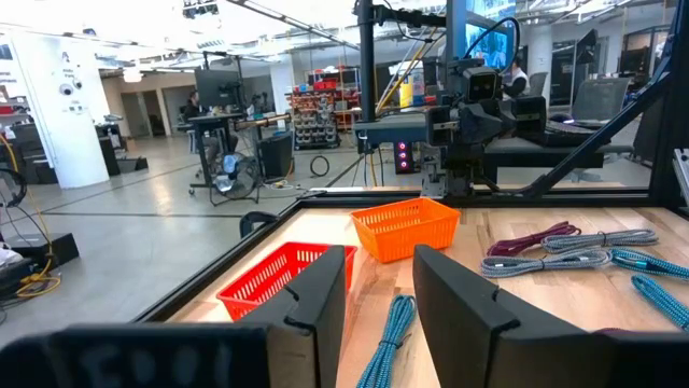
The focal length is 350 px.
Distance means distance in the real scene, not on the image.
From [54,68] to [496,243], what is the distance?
15.128ft

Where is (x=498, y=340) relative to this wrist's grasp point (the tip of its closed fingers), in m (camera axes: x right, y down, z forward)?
(0.015, 0.004, -0.053)

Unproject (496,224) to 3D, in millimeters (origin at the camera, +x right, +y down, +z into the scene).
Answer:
(214, 39, 497)

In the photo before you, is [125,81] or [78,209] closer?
[78,209]

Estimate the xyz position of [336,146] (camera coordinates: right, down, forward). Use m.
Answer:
(-0.132, -0.612, 4.165)

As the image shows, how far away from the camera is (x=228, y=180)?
3.261 m

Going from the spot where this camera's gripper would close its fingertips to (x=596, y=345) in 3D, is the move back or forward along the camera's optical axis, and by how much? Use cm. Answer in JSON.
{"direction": "back", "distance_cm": 7.3}

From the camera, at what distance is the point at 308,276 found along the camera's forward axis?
8.2 centimetres

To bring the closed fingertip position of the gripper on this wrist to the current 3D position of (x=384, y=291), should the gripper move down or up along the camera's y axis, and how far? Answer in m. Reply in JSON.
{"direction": "down", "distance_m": 0.085}

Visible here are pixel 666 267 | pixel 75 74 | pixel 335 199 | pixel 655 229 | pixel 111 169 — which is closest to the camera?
pixel 666 267

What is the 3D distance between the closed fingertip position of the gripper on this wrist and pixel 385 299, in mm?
279

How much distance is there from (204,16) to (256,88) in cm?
92.8

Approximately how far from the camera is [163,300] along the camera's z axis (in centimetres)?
43.1

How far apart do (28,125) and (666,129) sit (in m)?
4.985

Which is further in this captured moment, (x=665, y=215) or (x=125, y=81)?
(x=125, y=81)

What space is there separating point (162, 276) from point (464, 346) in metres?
2.160

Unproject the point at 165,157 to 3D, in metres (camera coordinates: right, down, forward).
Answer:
(-2.345, -0.509, 4.463)

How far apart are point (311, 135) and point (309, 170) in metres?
0.752

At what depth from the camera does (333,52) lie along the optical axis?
4.067 metres

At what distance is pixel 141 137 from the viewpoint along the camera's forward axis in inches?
182.88

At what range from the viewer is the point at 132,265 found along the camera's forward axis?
6.817 ft

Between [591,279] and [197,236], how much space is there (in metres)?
2.372

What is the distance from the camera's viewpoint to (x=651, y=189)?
0.550 m

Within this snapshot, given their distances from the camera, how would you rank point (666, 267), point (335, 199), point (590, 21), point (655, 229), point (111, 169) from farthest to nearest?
point (111, 169), point (590, 21), point (335, 199), point (655, 229), point (666, 267)

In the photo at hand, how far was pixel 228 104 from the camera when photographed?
3.262 m

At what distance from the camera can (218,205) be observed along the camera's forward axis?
2.888 m

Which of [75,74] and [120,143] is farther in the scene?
[120,143]
